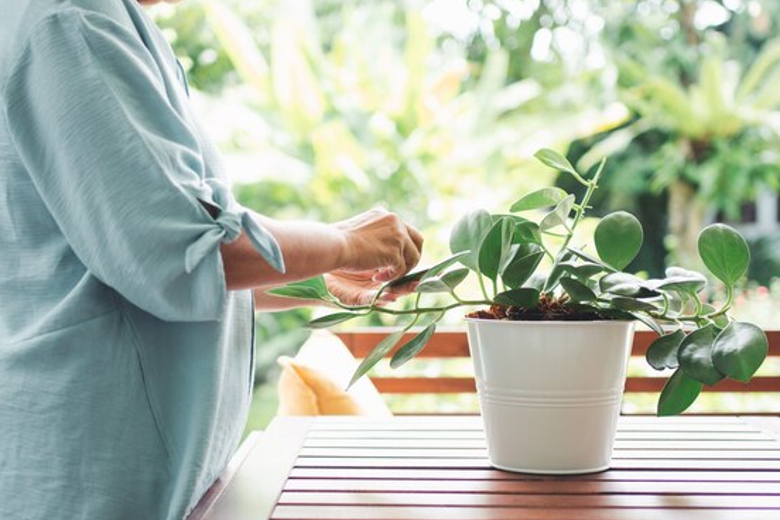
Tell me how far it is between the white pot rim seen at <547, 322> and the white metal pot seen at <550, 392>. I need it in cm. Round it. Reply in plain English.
The actual distance between the white pot rim seen at <547, 322> and the white metal pot seen at <550, 392> is close to 8 cm.
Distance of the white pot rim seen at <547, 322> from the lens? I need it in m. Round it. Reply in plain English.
The camera sees the white pot rim seen at <547, 322> at a depth of 1.58 m.
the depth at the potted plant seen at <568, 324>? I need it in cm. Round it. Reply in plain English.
The camera sees the potted plant seen at <568, 324> at a depth of 158 cm.
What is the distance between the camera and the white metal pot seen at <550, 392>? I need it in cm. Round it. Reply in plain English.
Measured from the camera, the white metal pot seen at <550, 392> is 160 cm away.
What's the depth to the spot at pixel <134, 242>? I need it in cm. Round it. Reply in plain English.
The spot at pixel <134, 242> is at a depth of 143 cm.
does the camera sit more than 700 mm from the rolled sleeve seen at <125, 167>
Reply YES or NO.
YES
